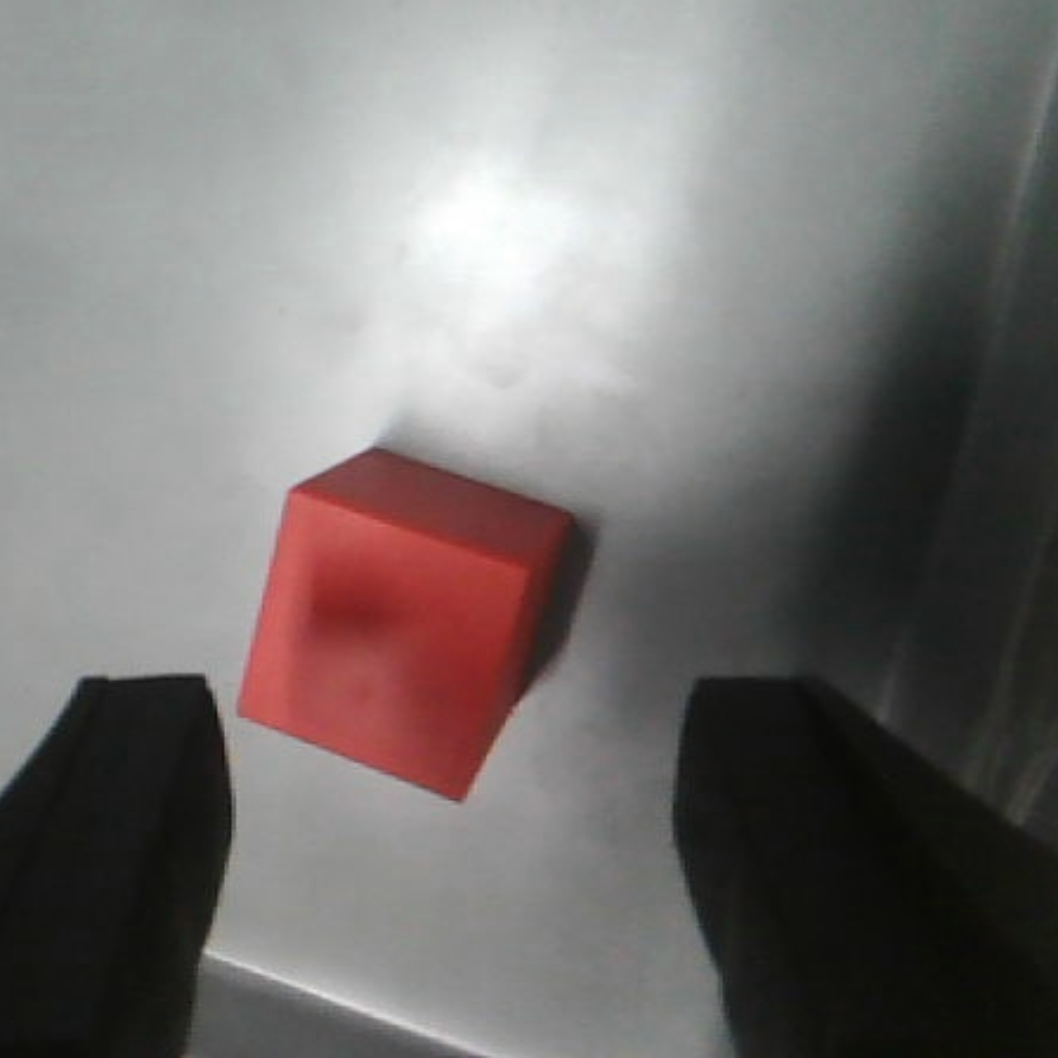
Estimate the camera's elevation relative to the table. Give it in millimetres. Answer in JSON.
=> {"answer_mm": 174}
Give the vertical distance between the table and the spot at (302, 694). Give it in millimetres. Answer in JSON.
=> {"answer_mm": 30}
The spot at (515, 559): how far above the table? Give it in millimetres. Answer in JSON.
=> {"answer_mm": 26}
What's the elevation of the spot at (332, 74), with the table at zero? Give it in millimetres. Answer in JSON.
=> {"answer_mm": 0}
